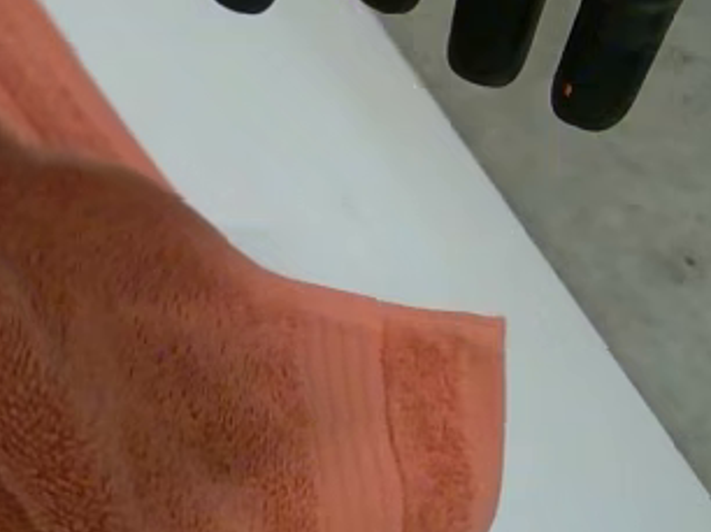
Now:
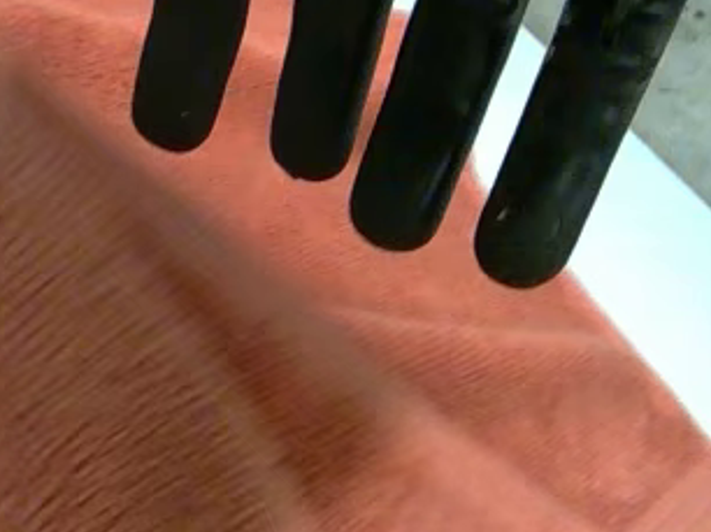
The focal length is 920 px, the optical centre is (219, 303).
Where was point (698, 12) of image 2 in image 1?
[689, 257]
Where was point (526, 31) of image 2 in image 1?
[529, 238]
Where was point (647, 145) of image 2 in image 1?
[622, 367]
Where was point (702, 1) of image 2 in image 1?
[693, 248]
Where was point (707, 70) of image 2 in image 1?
[688, 312]
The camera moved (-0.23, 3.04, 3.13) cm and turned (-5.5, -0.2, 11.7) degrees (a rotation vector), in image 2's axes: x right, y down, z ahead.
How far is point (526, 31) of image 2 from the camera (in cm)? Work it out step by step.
In image 1: (529, 238)
Lens distortion: small
Corrected for the turn = (529, 238) rotated by (5.5, 0.2, -11.7) degrees = (508, 86)
Parallax in y = 86 − 31 = 55 px
Pixels from centre = 86 − 303 = -217 px
Depth = (focal length × move down − pixels from centre × move ahead) / parallax = (920 × 3.04 − (-217) × 3.13) / 55 = (2796.8 − (-679.21)) / 55 = 3476.01 / 55 = 63.2 cm
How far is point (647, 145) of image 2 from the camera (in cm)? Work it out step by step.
In image 1: (622, 367)
Lens distortion: small
Corrected for the turn = (622, 367) rotated by (5.5, 0.2, -11.7) degrees = (622, 196)
Parallax in y = 196 − 145 = 51 px
Pixels from centre = 196 − 303 = -107 px
Depth = (focal length × move down − pixels from centre × move ahead) / parallax = (920 × 3.04 − (-107) × 3.13) / 51 = (2796.8 − (-334.91)) / 51 = 3131.71 / 51 = 61.4 cm
